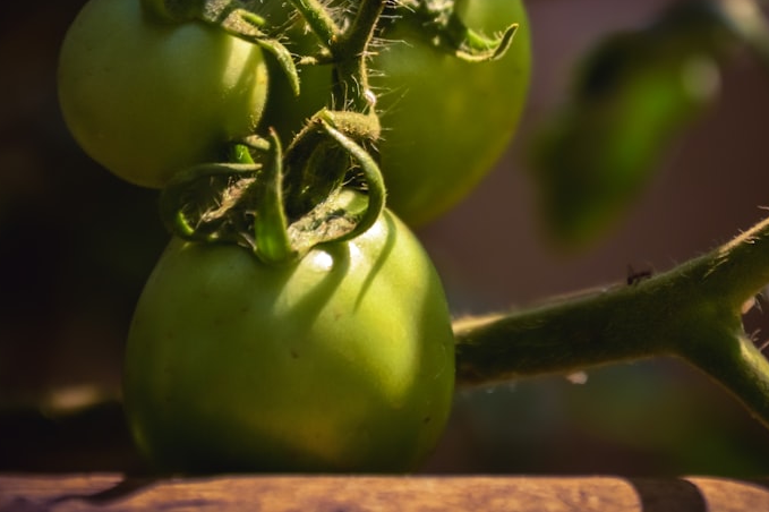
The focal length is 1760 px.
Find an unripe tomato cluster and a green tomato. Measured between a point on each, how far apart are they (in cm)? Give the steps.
Unripe tomato cluster: at (316, 303), depth ≈ 21.9 cm
Green tomato: at (291, 357), depth ≈ 21.7 cm
Offset across the image ≈ 0.7 cm
Depth offset = 21.9 − 21.7 = 0.2 cm
Straight-line distance = √(offset across the image² + depth offset²) = √(0.7² + 0.2²) = 0.7 cm
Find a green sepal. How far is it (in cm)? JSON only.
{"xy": [272, 210], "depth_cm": 21.3}
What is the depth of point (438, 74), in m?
0.248
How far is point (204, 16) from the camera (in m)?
0.229
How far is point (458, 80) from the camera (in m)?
0.250
